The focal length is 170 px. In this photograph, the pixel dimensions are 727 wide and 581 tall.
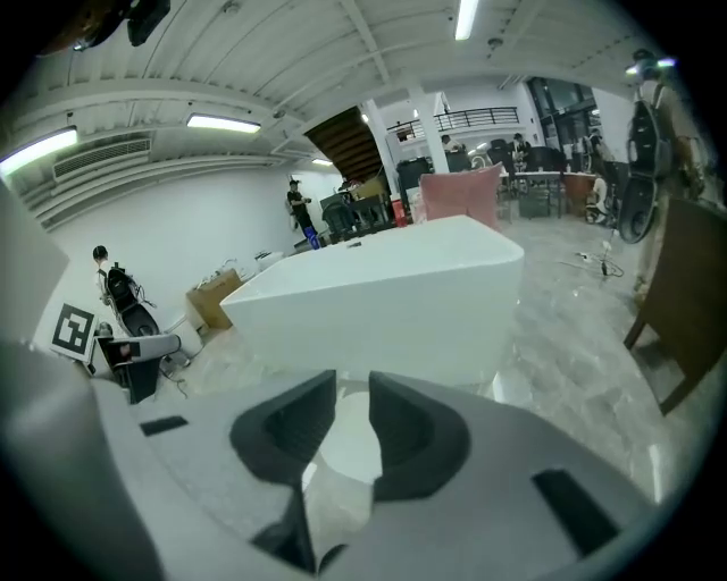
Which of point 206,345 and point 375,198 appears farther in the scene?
point 375,198

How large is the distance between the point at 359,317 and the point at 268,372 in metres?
0.919

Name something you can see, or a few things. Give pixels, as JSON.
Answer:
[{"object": "mat", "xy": [347, 449]}]

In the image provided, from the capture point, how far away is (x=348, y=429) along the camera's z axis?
0.603m

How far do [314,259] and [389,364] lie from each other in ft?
2.473

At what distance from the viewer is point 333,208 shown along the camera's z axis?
297.9cm

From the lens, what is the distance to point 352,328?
60.2 centimetres

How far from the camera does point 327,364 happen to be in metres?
0.803

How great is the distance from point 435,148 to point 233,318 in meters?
3.344

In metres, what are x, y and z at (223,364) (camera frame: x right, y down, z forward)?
(-1.209, 0.693, 1.241)

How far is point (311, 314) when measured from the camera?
2.052 feet

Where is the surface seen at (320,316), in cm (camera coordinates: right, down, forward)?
(-13.2, 10.1, 61.3)

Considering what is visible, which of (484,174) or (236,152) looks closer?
(484,174)

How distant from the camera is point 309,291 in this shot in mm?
564

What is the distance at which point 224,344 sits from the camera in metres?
1.563

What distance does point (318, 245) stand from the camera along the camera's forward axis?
1265 mm

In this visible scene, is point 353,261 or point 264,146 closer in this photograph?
point 353,261

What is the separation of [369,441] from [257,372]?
3.052 ft
